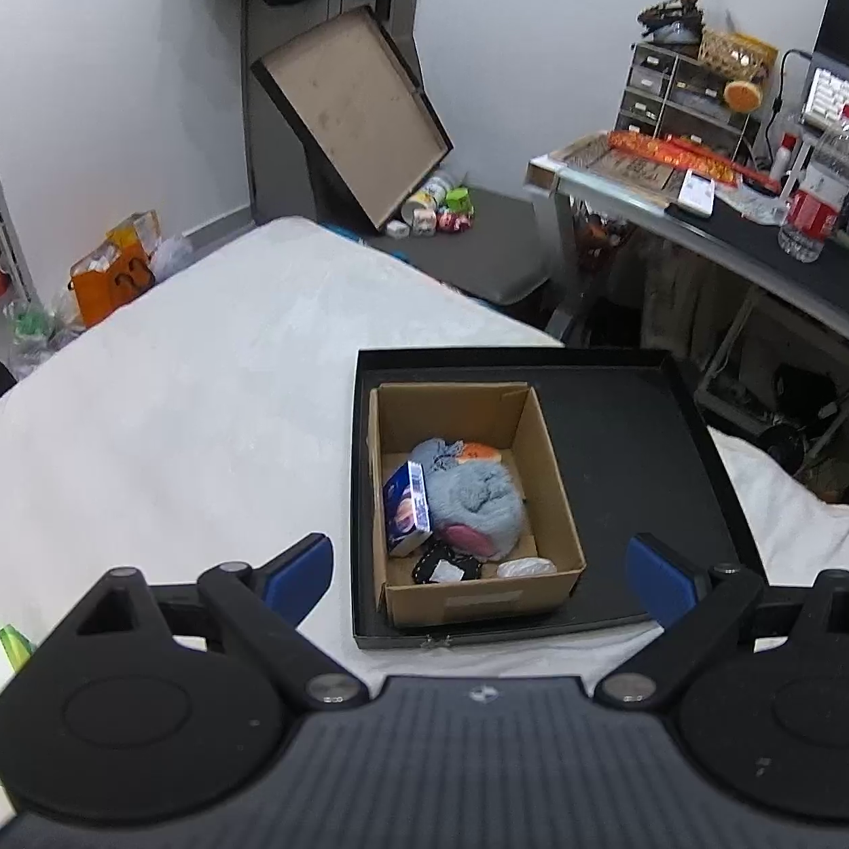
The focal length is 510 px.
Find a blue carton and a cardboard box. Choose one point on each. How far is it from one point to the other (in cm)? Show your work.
Blue carton: pixel (403, 494), depth ≈ 42.6 cm
Cardboard box: pixel (500, 415), depth ≈ 49.7 cm
Gap across the image ≈ 11.0 cm
Depth gap = 49.7 - 42.6 = 7.1 cm
Total distance = √(gap across the image² + depth gap²) = √(11.0² + 7.1²) = 13.1 cm
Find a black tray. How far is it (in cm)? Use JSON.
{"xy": [640, 464], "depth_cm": 55.5}
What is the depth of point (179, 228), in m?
1.416
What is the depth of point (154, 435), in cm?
49.8
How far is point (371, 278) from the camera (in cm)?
72.7
